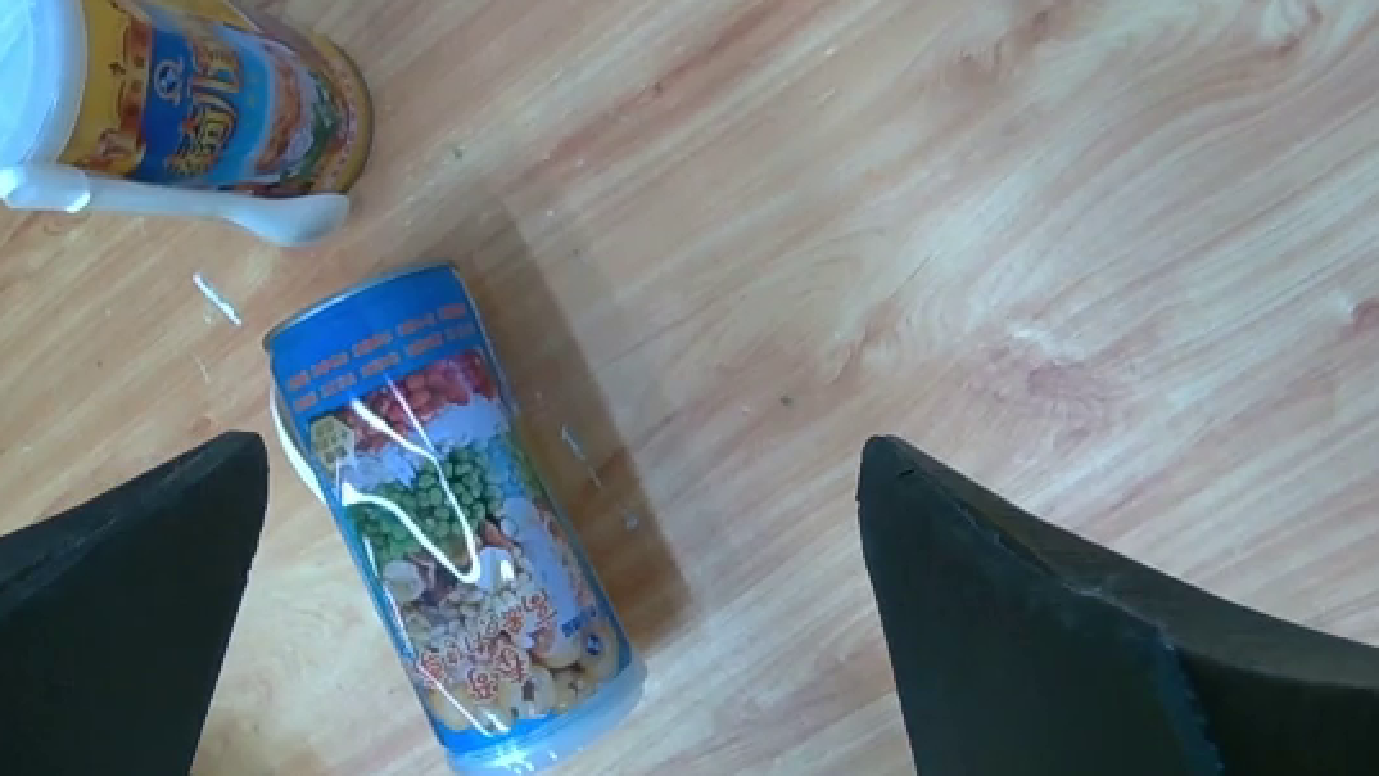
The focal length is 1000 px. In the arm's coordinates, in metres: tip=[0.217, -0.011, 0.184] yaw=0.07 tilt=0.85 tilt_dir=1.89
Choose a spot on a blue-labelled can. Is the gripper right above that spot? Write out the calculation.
Blue-labelled can: at (399, 414)
Going straight down, the gripper lands at: (729, 366)
Error right in the image ~ -0.083 m
Error up in the image ~ -0.010 m
Image right, in the arm's axes = (cos(yaw), sin(yaw)) = (cos(0.07), sin(0.07)) = (0.998, 0.070)
Image up, in the arm's axes = (-sin(yaw), cos(yaw)) = (-0.070, 0.998)
Move = error right * image right + error up * image up = -0.083 * (0.998, 0.070) + (-0.010) * (-0.070, 0.998) = (-0.082, -0.016) m
New position = tip + move = (0.217, -0.011) + (-0.082, -0.016) = (0.135, -0.027) m
Distance to move = sqrt((-0.082)**2 + (-0.016)**2) = 0.084 m
Lined up (within 0.02 m)? 0.084 >= 0.02, so no
